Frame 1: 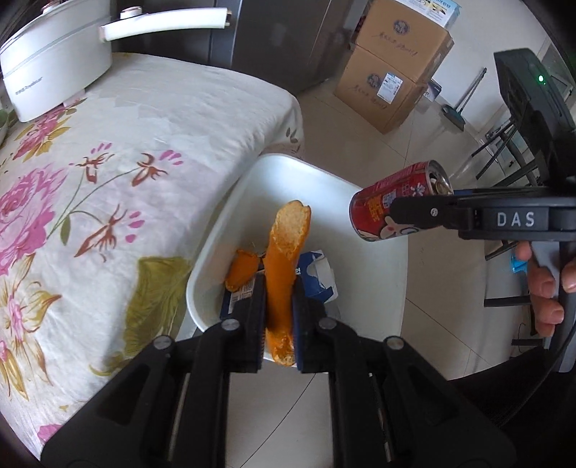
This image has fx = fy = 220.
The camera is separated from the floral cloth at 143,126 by 181 millimeters.
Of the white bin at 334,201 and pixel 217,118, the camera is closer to pixel 217,118.
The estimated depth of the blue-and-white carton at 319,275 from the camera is 311 millimeters.
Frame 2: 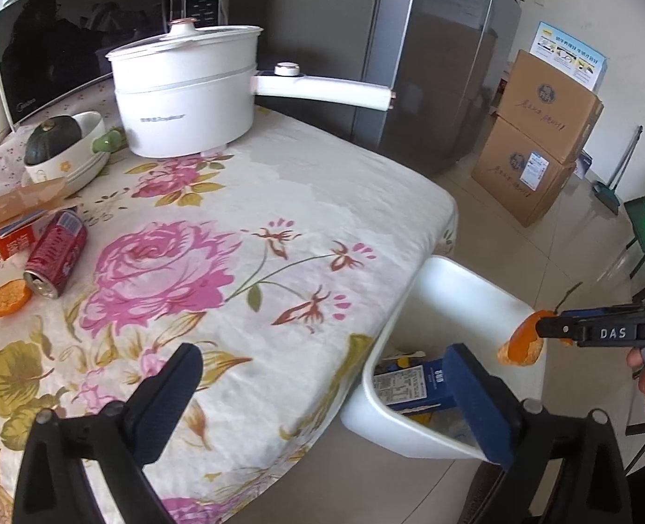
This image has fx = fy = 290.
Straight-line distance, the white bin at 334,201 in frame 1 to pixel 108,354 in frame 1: 298 millimeters.
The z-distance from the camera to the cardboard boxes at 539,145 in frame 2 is 712 millimeters.
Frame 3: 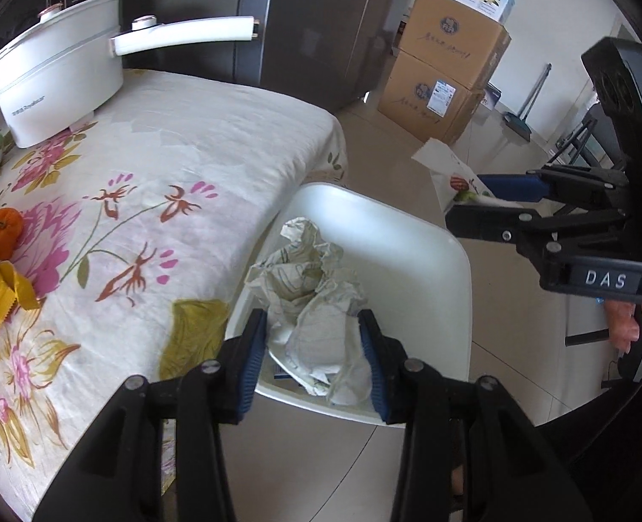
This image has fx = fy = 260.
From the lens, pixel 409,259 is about 329 millimeters away.
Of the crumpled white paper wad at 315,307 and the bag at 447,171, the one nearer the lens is the crumpled white paper wad.
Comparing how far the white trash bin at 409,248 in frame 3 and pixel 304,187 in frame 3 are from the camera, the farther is the white trash bin at 409,248 in frame 3.
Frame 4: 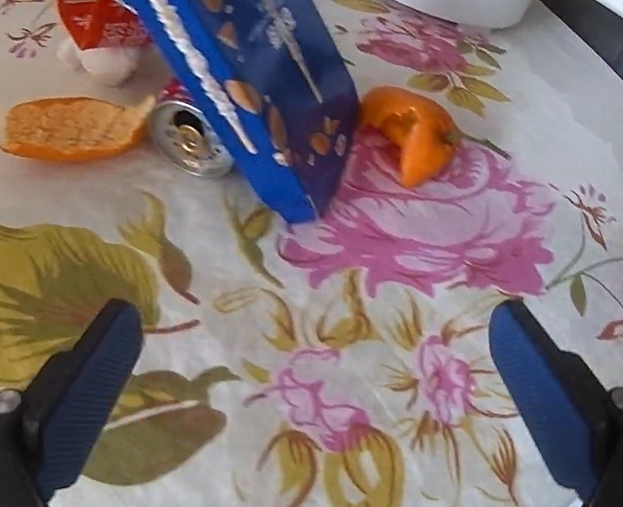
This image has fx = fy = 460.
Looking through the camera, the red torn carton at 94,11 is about 181 millimeters away.
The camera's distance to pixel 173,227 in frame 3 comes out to 161 millimeters.
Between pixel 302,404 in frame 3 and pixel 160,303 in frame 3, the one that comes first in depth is pixel 160,303 in frame 3.
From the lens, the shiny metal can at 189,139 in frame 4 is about 209 millimeters away.
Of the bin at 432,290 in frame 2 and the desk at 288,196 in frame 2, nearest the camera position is the desk.
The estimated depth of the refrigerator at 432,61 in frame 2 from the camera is 450 millimeters.
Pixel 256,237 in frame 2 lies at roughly 274 millimeters from the camera.
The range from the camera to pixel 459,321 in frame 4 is 213 millimeters.
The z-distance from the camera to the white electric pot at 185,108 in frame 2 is 289 millimeters.
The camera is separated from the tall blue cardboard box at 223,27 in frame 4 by 147 millimeters.
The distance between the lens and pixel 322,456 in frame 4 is 173 millimeters.
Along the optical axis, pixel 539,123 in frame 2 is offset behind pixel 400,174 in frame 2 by 297 millimeters.
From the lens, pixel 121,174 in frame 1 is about 150 millimeters away.
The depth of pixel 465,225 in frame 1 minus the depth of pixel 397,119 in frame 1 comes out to -756 millimeters.
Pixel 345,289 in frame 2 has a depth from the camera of 246 millimeters.
